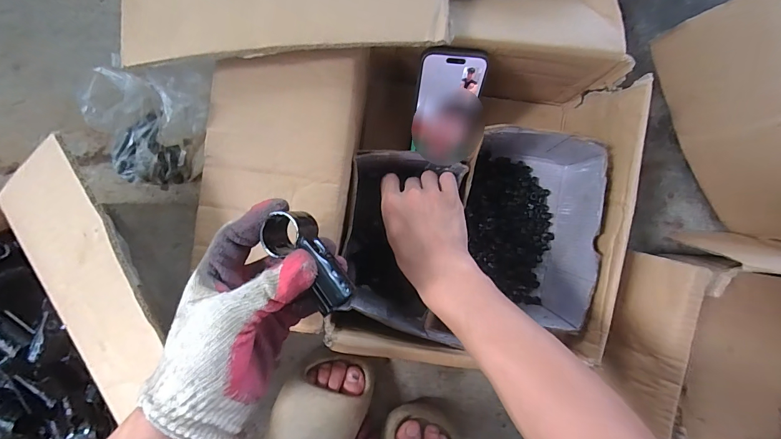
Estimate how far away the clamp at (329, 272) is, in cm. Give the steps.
Opposite edges: (268, 216), (349, 306)
True size across the view ≈ 8.9 cm
Size in the image = √((349 − 268)² + (306 − 216)²) = 121 px
Focal length ≈ 360 px
Depth = focal length × true size ÷ size in the image = 360 × 8.9 ÷ 121 = 26.5 cm
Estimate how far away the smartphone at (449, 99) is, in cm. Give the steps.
Opposite edges: (454, 48), (444, 166)
True size across the view ≈ 13.5 cm
Size in the image = √((454 − 444)² + (166 − 48)²) = 118 px
Depth = focal length × true size ÷ size in the image = 360 × 13.5 ÷ 118 = 41.2 cm
